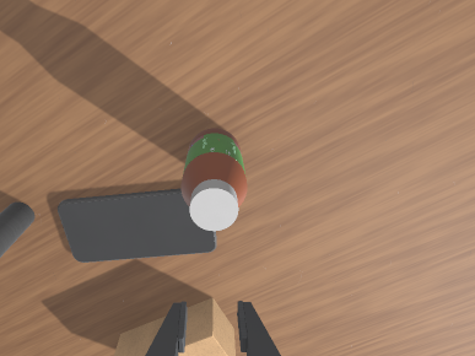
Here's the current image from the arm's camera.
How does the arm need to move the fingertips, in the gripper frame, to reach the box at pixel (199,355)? Looks like 1 cm to the left, 18 cm down and 13 cm forward.
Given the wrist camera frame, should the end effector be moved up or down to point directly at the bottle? It's up.
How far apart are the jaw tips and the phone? It measures 20 cm.
